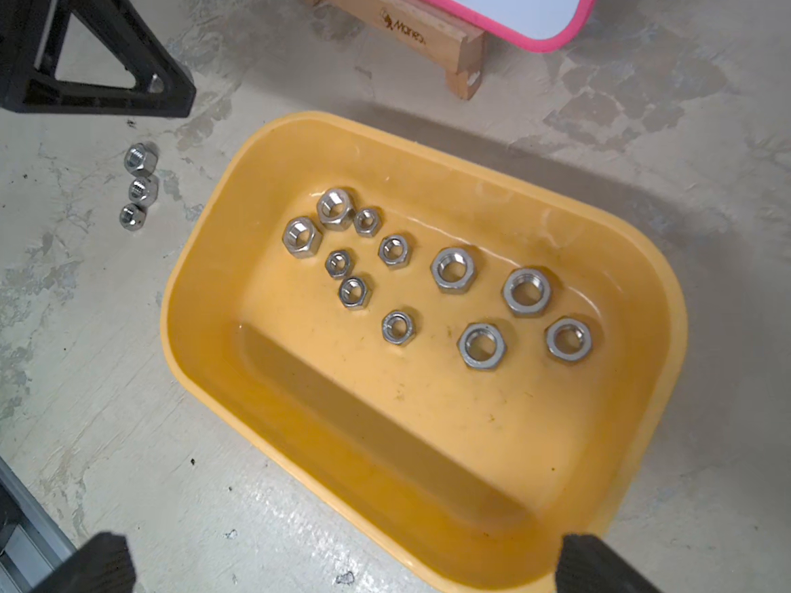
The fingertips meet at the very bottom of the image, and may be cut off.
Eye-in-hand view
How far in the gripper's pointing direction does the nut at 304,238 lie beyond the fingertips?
0.245m.
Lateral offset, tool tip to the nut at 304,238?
0.030m left.
